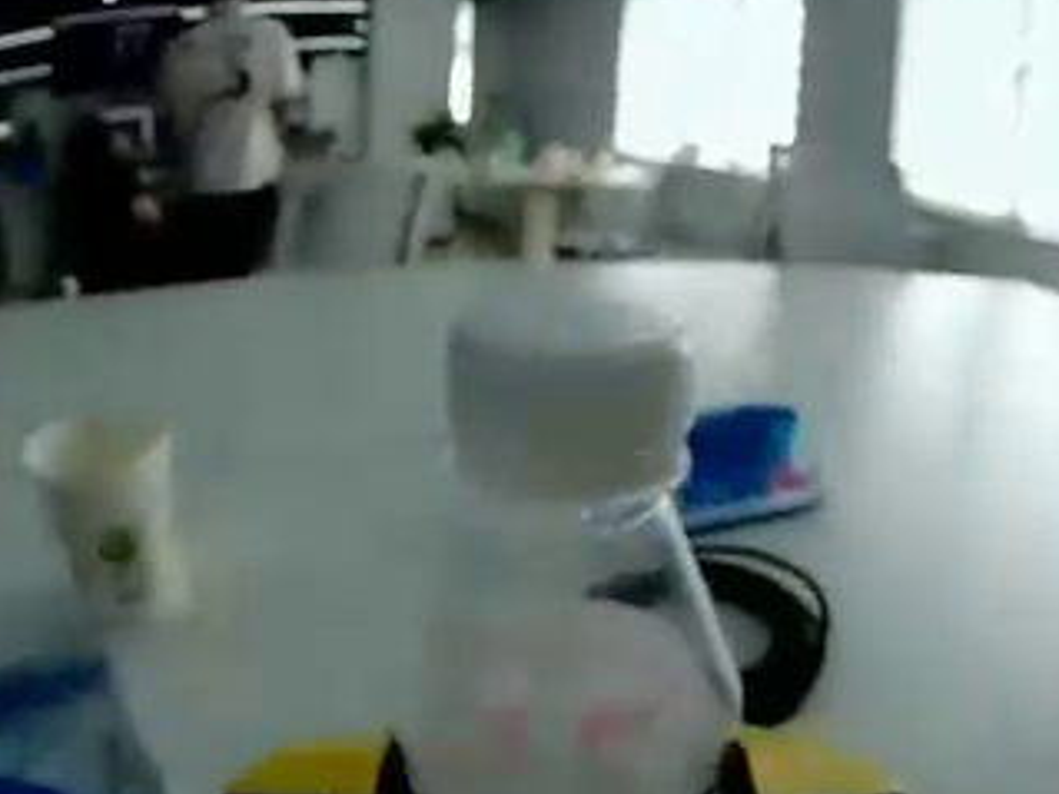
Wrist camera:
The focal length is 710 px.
width across the white cap: 3.0 cm
farther from camera (the bottle at pixel column 582, row 689 vs the cup): The cup
camera-to-white cap distance: 8.2 cm
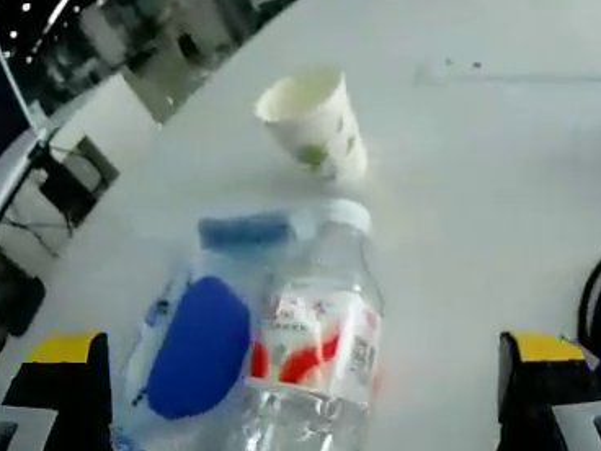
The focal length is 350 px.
width across the paper cup: 5.8 cm
farther from camera (the paper cup vs the bottle): The paper cup
